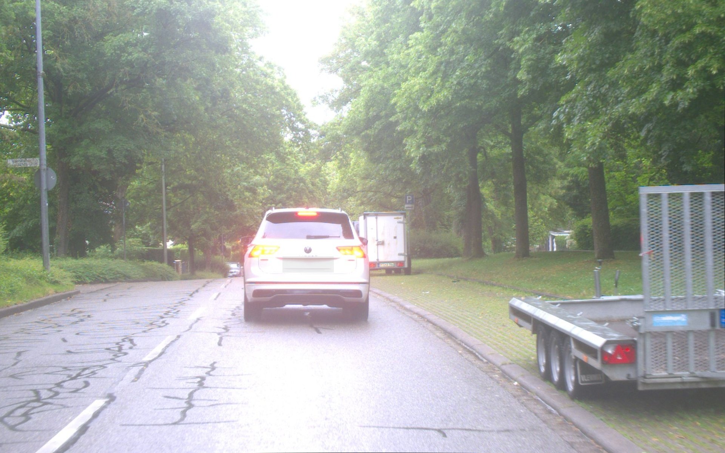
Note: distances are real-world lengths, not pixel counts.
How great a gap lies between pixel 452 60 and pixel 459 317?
34.1ft

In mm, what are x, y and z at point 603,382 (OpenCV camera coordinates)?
(1853, 1210, 9826)

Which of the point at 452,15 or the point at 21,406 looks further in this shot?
the point at 452,15

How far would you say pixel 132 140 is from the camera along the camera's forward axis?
4574 centimetres

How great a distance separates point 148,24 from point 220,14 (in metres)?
7.08

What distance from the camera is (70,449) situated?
27.4 ft

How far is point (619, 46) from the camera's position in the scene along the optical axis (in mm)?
21592

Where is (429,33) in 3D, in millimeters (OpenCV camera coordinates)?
(1627, -4397, 30296)

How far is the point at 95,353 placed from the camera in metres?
14.7

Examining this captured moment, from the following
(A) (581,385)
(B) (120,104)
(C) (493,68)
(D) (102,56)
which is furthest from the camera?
(B) (120,104)

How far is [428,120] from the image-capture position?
91.3ft

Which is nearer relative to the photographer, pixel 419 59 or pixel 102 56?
pixel 419 59

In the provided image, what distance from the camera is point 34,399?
35.3ft

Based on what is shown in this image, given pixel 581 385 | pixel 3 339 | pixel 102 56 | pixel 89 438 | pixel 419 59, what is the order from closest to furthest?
pixel 89 438 → pixel 581 385 → pixel 3 339 → pixel 419 59 → pixel 102 56

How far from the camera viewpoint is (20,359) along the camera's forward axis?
1431cm

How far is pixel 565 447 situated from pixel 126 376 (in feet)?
16.5

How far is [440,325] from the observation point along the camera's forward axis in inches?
726

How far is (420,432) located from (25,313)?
15730mm

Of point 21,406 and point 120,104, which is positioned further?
point 120,104

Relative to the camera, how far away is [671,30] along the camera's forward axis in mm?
19199

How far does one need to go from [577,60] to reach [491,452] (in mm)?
15024

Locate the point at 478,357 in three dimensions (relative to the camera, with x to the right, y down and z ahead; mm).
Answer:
(1284, 1462, 14041)

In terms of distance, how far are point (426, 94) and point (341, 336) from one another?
11678mm
